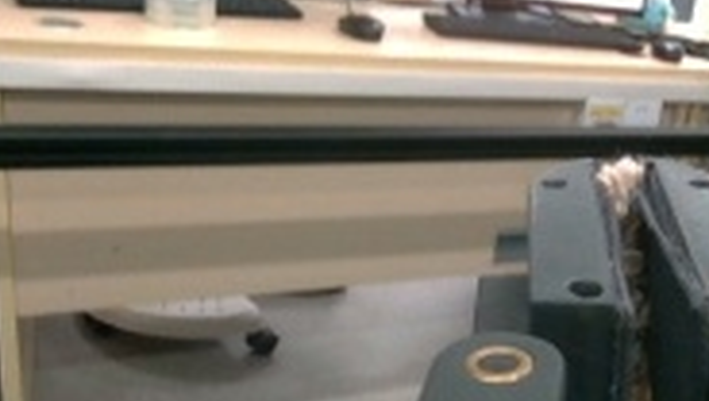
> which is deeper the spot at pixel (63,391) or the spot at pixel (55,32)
the spot at pixel (63,391)
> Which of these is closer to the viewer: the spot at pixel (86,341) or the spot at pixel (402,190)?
the spot at pixel (402,190)
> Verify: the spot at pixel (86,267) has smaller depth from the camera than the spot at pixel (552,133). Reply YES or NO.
NO
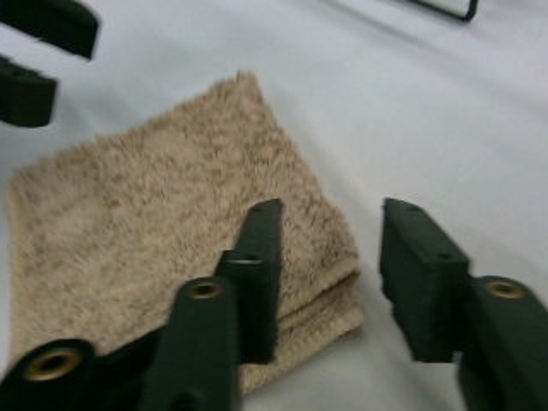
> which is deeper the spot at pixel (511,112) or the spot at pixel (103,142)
the spot at pixel (103,142)
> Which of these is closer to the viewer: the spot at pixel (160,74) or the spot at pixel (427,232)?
the spot at pixel (427,232)
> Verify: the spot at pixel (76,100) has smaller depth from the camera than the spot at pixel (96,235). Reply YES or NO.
NO
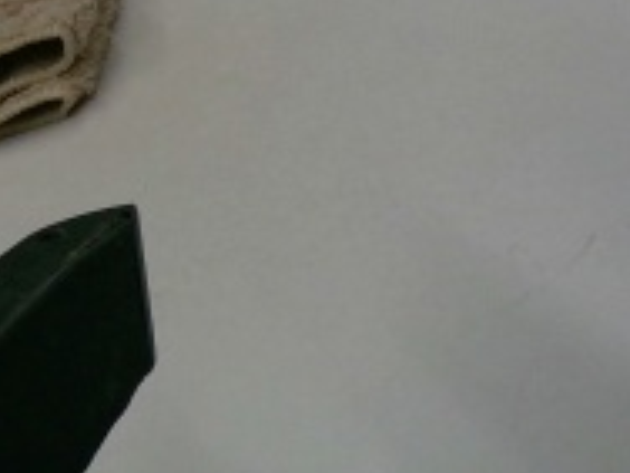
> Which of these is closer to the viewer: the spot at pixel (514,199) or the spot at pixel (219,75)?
the spot at pixel (514,199)
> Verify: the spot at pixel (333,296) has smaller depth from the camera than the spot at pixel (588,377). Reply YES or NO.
NO
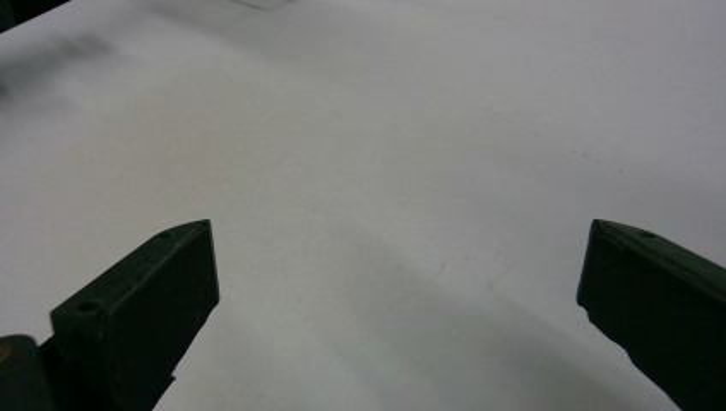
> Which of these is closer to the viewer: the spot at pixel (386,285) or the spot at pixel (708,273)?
the spot at pixel (708,273)
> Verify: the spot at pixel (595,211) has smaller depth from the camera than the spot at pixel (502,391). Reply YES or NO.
NO
